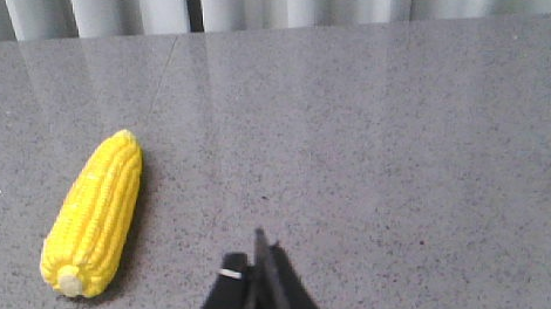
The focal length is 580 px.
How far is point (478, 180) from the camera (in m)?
0.470
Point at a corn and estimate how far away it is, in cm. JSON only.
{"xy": [82, 247], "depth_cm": 36.9}
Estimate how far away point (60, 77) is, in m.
0.689
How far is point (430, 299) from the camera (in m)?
0.372
